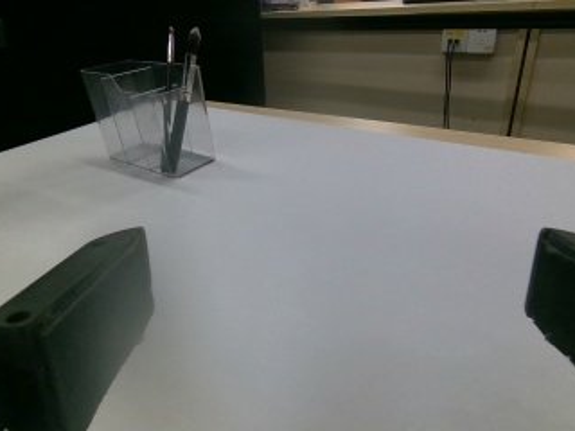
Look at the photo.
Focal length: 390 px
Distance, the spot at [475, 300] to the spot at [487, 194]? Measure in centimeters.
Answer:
13.3 cm.
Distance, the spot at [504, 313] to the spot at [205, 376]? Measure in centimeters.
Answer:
16.0 cm.
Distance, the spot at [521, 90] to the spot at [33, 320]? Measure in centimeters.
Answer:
155.7 cm.
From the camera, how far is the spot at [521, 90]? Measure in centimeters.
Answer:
129.3 cm.
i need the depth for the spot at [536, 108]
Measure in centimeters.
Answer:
130.0 cm.
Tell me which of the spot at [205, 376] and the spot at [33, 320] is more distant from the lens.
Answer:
The spot at [205, 376].
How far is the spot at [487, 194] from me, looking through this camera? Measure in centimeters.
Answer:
31.5 cm.
